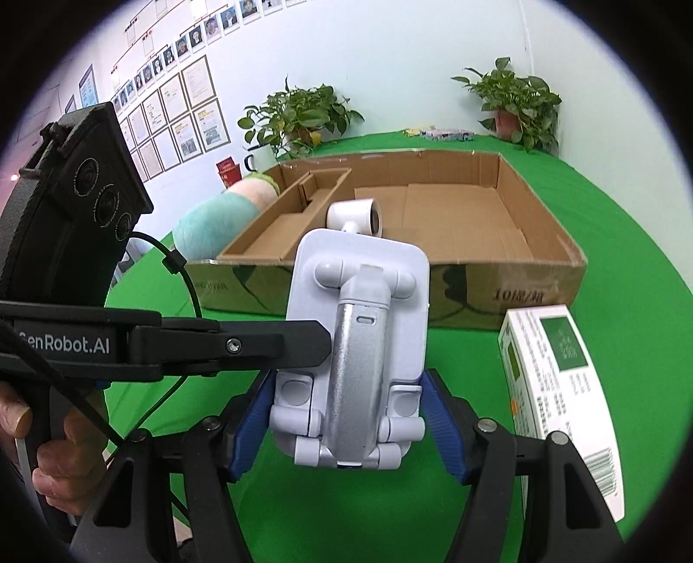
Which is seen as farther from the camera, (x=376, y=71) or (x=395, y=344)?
(x=376, y=71)

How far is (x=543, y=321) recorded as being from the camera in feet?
0.521

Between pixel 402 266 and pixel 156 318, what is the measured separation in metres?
0.097

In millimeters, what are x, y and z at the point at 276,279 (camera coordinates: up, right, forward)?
(17, -62, 223)

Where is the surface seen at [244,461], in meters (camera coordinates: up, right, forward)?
(-0.050, -0.032, 0.066)

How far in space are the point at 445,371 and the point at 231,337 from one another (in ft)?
0.538

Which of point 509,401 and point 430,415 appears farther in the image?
point 509,401

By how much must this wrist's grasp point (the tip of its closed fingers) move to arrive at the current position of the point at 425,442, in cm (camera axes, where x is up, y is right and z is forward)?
(-5.8, 4.9, 2.3)

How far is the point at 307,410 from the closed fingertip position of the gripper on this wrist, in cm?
3.6

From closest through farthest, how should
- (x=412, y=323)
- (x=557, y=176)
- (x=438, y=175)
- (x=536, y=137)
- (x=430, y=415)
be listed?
(x=430, y=415) < (x=412, y=323) < (x=438, y=175) < (x=557, y=176) < (x=536, y=137)

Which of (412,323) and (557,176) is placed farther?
(557,176)

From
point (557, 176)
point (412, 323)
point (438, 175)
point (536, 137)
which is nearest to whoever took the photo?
point (412, 323)

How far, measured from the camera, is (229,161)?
0.649 meters

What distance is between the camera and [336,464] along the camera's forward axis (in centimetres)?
9.1

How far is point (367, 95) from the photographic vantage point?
947 millimetres

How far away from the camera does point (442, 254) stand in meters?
0.283

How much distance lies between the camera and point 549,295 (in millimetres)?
164

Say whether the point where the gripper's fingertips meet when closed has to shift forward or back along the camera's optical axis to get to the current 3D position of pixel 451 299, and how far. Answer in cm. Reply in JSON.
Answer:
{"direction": "forward", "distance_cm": 6.5}

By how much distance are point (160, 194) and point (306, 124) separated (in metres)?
1.555

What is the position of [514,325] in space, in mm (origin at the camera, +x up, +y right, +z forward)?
(-19, 117, 164)

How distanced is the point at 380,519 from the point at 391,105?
4.318ft

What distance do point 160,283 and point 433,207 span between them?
47.0cm

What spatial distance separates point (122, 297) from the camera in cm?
39.2

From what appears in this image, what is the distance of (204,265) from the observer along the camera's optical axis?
9.18 inches

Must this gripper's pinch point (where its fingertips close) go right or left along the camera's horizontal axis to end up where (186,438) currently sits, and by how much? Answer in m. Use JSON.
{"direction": "left", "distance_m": 0.050}

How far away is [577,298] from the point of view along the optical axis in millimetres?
208

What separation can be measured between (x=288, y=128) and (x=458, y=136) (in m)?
0.654
